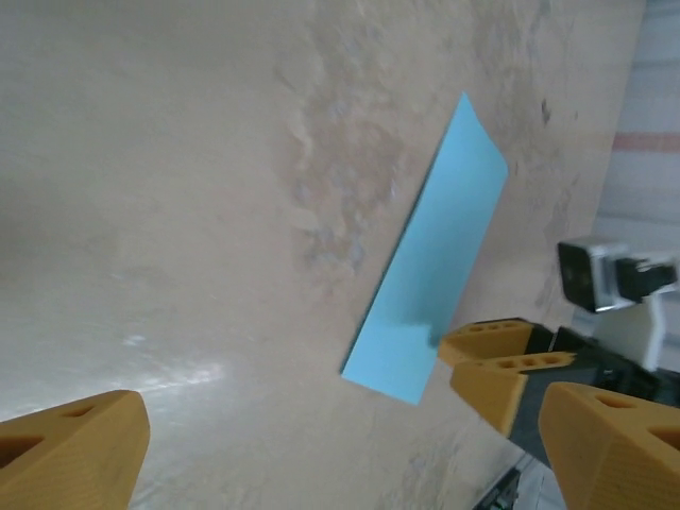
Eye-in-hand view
- dist the surface at (317, 53) to the surface at (100, 252): 11.6 centimetres.
- deeper object, the surface at (443, 330) vs the surface at (41, 396): The surface at (443, 330).
- the surface at (334, 333) z-depth: 22.2 centimetres.
- Euclidean distance the surface at (353, 293) to the surface at (41, 396): 14.5 centimetres.
